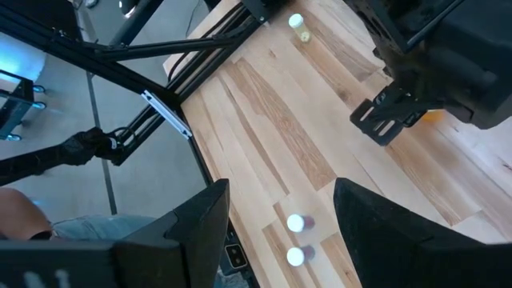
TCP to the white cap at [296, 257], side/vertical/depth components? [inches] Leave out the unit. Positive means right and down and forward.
(1.8, 9.5, 8.4)

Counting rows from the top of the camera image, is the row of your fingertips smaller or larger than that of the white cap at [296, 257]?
smaller

